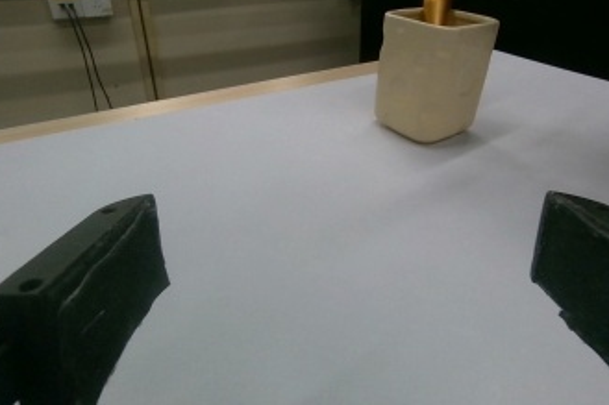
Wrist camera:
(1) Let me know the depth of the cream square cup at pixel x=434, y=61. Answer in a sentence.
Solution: The range from the camera to the cream square cup at pixel x=434, y=61 is 33.7 centimeters.
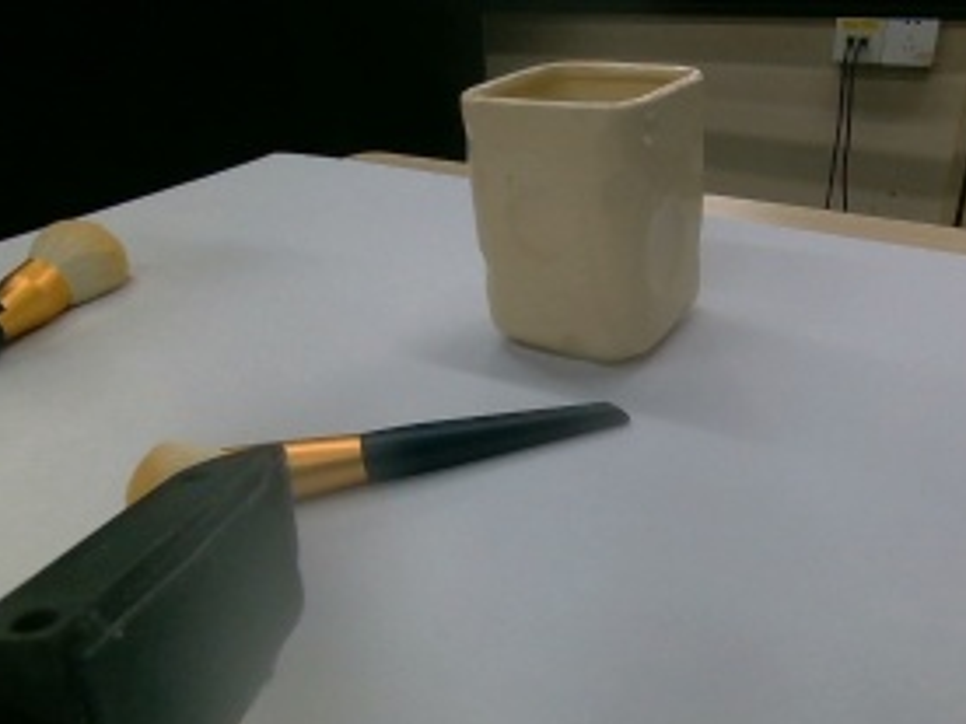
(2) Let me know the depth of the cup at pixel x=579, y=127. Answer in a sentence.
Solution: The range from the camera to the cup at pixel x=579, y=127 is 27.2 centimeters.
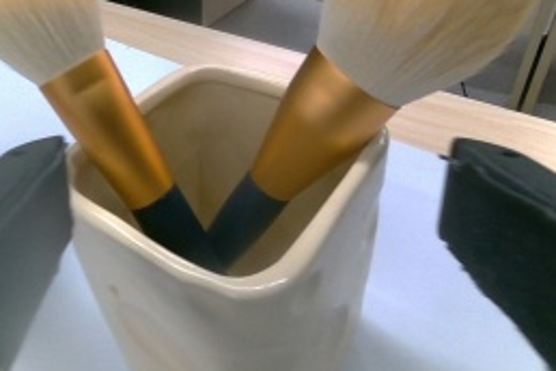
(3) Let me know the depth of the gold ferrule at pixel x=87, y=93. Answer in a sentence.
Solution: The range from the camera to the gold ferrule at pixel x=87, y=93 is 13.1 centimeters.
